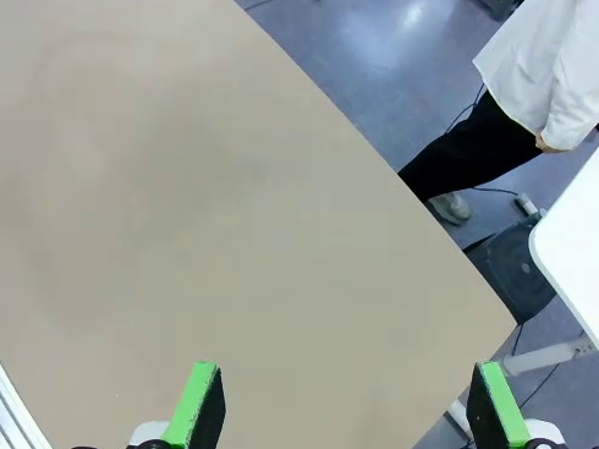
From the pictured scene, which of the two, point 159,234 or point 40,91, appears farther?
point 40,91

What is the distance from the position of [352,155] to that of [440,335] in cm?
29.3

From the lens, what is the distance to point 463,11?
254.1cm

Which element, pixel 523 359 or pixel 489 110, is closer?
pixel 523 359

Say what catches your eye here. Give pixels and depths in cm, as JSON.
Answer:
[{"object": "tabletop", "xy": [185, 201], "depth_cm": 56.7}]

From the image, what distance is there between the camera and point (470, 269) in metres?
0.63

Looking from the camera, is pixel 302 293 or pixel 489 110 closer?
pixel 302 293

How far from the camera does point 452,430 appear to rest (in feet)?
4.61

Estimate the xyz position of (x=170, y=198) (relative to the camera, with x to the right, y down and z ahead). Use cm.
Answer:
(-16.8, -3.5, 56.3)

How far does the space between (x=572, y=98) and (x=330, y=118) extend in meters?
0.54

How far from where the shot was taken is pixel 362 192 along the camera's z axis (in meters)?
0.64

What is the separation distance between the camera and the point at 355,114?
1.89 metres

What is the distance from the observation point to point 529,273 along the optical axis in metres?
1.23

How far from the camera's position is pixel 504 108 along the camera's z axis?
0.97 meters

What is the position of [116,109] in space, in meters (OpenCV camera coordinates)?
(-0.269, -0.171, 0.602)

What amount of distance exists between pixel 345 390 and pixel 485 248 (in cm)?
88.3

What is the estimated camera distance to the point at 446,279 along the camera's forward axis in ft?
2.00

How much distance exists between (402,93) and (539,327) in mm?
1241
